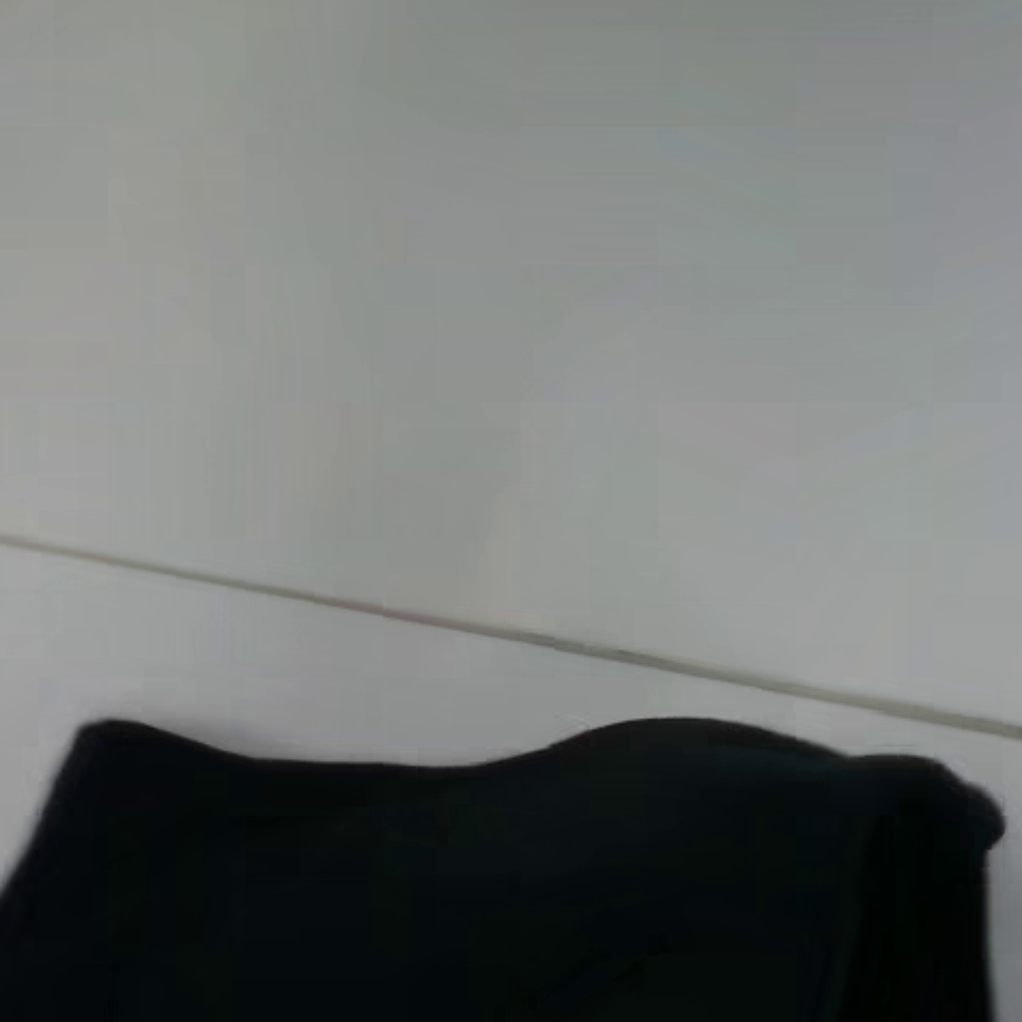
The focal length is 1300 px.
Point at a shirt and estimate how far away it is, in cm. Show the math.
Position in the image: (491, 881)
Edges: (13, 870), (988, 870)
Apparent span = 988 - 13 = 975 px
Real span: about 26.4 cm
Distance from the camera = focal length * real span / apparent span = 1300 * 26.4 / 975 = 35.2 cm
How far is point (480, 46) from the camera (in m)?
0.638
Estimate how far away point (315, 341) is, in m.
0.518
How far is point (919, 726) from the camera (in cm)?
35.1
